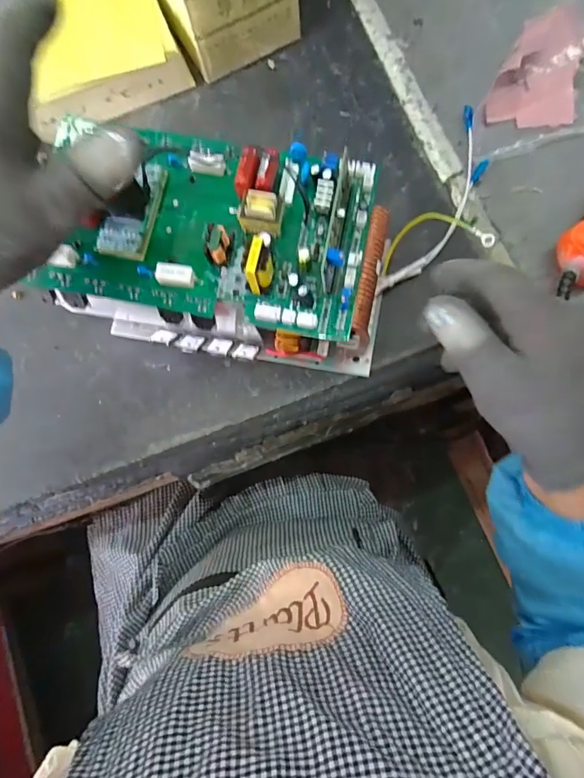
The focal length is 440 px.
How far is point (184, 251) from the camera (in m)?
0.267
